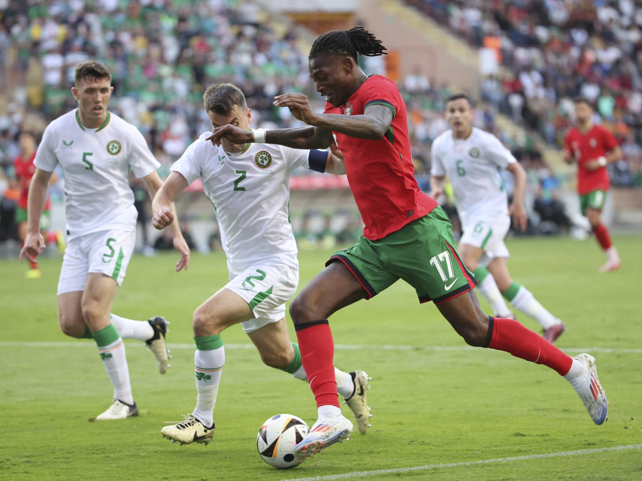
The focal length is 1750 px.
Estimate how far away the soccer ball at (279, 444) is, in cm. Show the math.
Edge pixels: (282, 414), (282, 468)
Actual span ~ 29.8 cm
Span in pixels = 468 - 414 = 54 px
Distance from the camera = focal length * actual span / span in pixels = 1750 * 29.8 / 54 = 965.7 cm
